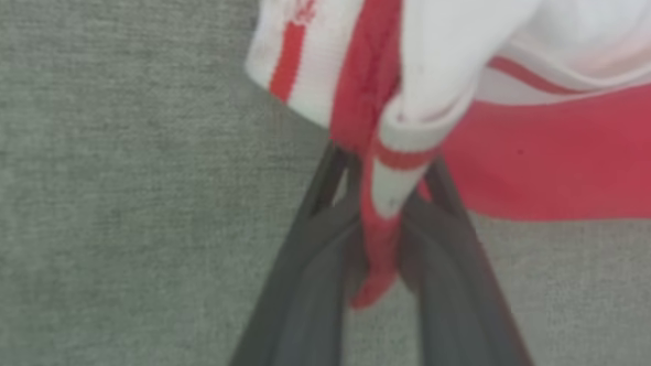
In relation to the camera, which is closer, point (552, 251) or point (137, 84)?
point (137, 84)

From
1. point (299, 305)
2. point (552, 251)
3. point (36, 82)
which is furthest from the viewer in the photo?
point (552, 251)

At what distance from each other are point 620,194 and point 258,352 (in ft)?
0.449

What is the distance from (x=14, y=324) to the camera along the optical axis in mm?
129

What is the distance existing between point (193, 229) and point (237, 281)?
0.016 metres

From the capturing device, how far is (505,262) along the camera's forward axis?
0.512ft

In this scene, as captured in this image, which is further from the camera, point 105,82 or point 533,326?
point 533,326

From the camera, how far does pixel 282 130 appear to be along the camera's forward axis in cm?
13.1

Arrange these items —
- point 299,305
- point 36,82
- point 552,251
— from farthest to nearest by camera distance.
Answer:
point 552,251 → point 36,82 → point 299,305

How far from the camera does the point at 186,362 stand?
14.0 cm

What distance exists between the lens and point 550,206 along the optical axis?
15.5 centimetres

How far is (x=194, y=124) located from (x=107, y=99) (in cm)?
1.9

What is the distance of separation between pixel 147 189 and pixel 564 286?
12.1cm

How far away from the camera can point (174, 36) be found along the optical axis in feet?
0.405

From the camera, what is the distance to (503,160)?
14.5 centimetres

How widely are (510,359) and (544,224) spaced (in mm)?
104

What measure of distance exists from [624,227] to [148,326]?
0.138 meters

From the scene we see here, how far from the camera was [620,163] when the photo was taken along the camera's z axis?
0.512 feet

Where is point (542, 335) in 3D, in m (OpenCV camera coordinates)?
(0.065, 0.046, 0.165)

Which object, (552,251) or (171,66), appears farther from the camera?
(552,251)

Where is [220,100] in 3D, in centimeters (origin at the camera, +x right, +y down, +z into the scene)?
(-2.4, -1.9, 12.8)

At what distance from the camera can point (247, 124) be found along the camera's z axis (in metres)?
0.130

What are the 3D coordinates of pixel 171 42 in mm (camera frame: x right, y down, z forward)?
(-34, -32, 123)
